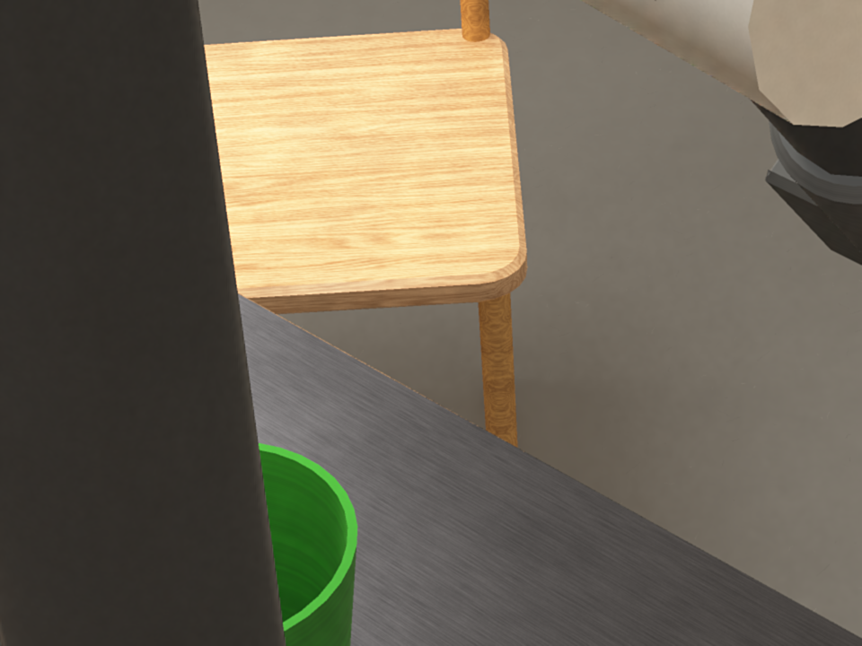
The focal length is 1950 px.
distance from camera to point column 130, row 499? Report lengths in metres. 0.32
How far is point column 211, row 30 away from point column 342, row 566? Report lengths in metres. 2.40
What's the range from the camera to point column 323, row 631? Report lengths in metres. 0.58
Depth of point column 581, row 252 from the viewer? Report lengths in metres. 2.41
Distance to point column 211, row 30 exceeds distance to point column 740, row 503 by how much? Report lengths in metres. 0.85
Given point column 725, row 291 and point column 342, row 566, return the one farther from the camera. point column 725, row 291
how far away is point column 725, row 291 from point column 323, row 631
Report lengths in metres. 1.80
